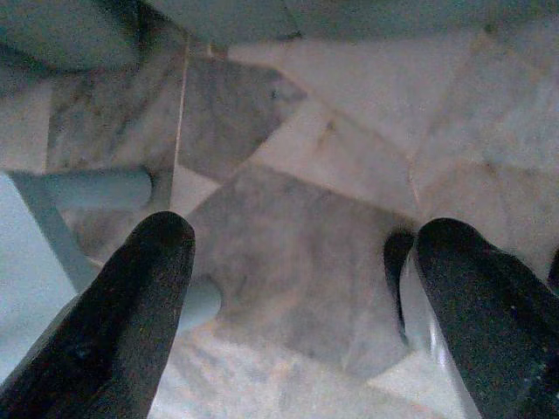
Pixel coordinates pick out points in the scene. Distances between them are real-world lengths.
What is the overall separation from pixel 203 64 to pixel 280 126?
0.655ft

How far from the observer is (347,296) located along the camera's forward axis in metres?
0.620

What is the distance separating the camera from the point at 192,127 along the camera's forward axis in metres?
0.689

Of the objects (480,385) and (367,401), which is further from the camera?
(367,401)

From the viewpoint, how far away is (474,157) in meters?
0.578

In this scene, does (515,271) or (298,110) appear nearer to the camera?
(515,271)

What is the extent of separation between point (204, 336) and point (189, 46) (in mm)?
566

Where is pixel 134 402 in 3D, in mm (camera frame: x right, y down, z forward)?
(-28, 37, 66)

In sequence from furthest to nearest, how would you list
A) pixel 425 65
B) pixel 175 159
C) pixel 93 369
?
pixel 175 159, pixel 425 65, pixel 93 369

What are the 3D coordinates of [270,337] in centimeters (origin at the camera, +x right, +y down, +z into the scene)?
(-1.9, 23.8, 65.4)

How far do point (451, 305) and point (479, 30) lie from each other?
648 mm

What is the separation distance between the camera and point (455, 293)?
81 mm

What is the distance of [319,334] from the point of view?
632 mm

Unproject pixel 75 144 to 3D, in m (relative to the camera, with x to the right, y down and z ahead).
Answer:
(-0.439, -0.138, 0.753)

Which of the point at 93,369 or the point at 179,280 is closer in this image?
the point at 93,369

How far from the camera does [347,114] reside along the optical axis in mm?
619

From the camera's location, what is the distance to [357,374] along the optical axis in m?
0.617

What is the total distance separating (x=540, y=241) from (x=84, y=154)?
87.2 centimetres

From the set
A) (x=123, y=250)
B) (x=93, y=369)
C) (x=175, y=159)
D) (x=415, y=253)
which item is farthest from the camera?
(x=175, y=159)

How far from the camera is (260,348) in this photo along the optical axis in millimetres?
658

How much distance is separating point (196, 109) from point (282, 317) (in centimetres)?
42.8

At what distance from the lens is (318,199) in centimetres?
63.3

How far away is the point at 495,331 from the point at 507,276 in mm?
11
